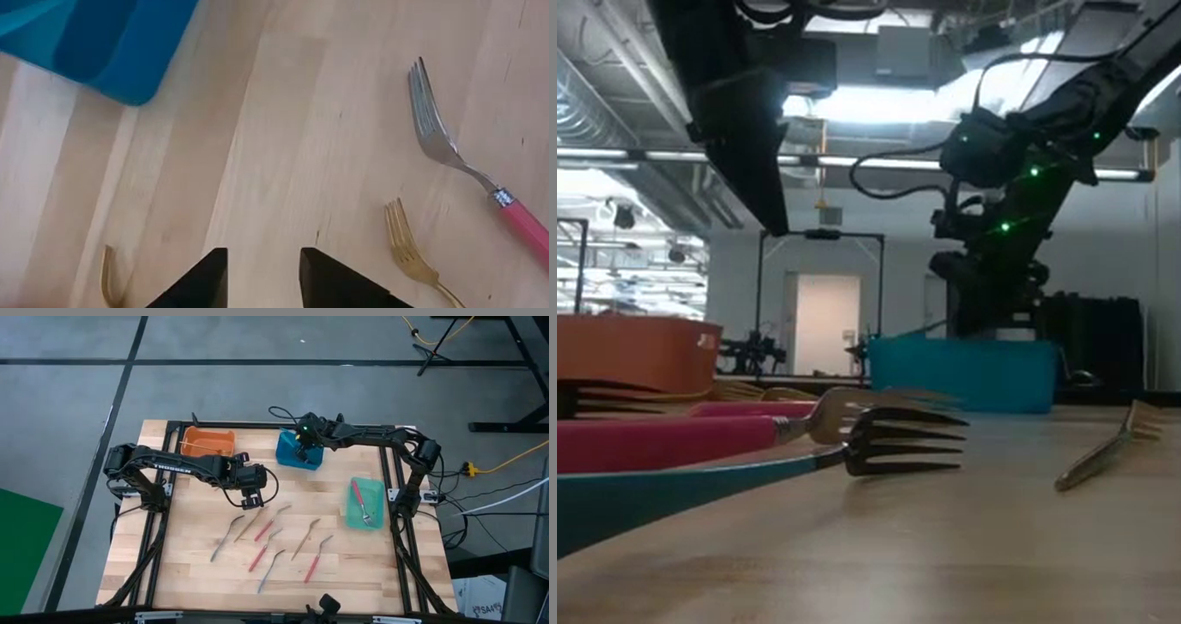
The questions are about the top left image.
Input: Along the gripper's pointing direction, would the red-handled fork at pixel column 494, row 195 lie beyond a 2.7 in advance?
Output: Yes.
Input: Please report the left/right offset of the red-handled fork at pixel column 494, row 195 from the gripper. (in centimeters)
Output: It's 13.9 cm right.
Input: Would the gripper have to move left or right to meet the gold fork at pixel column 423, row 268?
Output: Right, that's it.
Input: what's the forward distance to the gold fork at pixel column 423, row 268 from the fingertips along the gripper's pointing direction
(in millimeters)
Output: About 89 mm along the axis.
